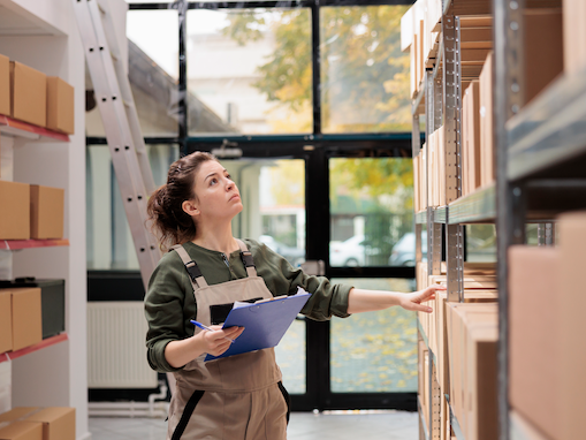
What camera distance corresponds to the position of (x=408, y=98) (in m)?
4.56

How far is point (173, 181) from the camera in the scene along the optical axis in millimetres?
2085

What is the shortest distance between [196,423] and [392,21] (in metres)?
3.66

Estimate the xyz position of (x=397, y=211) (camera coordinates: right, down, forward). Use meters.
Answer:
(0.84, -0.07, 4.56)

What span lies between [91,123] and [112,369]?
1.96m

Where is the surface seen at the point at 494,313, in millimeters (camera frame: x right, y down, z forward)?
(449, 209, 1269)

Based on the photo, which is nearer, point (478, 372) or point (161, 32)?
point (478, 372)

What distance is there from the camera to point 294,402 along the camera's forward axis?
453 cm

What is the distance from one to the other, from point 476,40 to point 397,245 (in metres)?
2.56

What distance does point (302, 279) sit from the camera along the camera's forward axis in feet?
7.07

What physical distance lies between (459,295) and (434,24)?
2.74 feet

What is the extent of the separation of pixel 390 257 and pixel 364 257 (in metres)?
0.21

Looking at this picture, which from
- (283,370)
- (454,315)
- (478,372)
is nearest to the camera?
(478,372)

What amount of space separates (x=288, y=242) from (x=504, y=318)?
149 inches

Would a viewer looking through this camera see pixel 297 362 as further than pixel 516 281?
Yes

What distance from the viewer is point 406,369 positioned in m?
4.55

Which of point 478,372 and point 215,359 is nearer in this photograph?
point 478,372

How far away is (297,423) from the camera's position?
14.1 ft

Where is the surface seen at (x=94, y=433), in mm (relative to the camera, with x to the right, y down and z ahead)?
(-1419, 1530, 4133)

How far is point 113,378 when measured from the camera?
14.8 feet

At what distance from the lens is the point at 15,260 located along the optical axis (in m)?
3.54

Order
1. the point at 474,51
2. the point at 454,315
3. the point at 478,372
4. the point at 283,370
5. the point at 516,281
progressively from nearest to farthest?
the point at 516,281 → the point at 478,372 → the point at 454,315 → the point at 474,51 → the point at 283,370

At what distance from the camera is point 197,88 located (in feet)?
15.2
